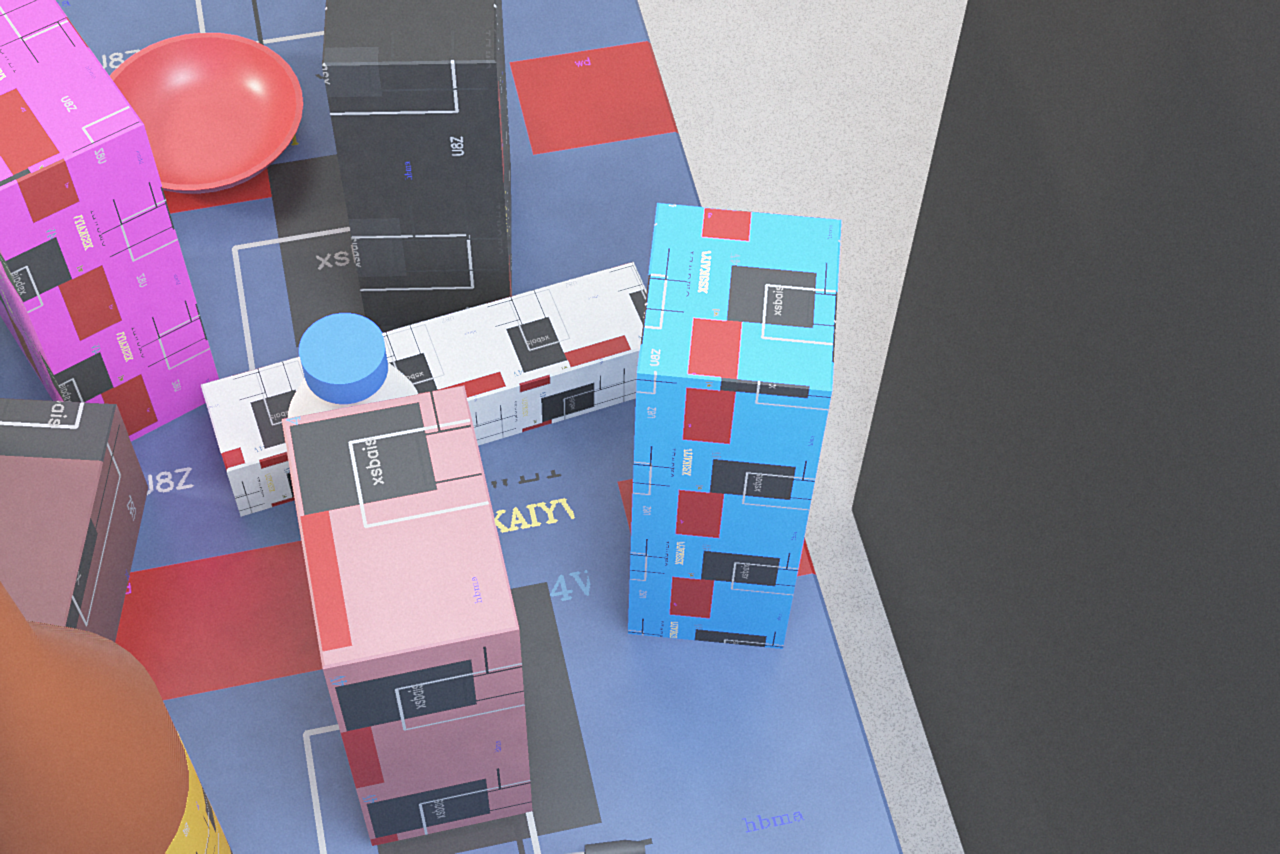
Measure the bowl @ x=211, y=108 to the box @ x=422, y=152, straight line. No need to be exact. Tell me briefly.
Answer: Roughly 20 cm.
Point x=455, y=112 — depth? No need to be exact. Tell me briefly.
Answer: Roughly 74 cm.
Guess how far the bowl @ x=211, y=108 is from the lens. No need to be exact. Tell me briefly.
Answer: About 91 cm from the camera.
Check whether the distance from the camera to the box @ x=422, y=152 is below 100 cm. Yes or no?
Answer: yes
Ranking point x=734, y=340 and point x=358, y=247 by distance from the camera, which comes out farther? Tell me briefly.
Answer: Point x=358, y=247, it's more distant.
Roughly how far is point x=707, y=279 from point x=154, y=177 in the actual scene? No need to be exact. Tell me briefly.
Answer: My estimate is 22 cm.
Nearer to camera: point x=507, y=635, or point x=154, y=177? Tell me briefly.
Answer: The nearer one is point x=507, y=635.
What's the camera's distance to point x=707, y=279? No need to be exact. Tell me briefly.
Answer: Its depth is about 63 cm.
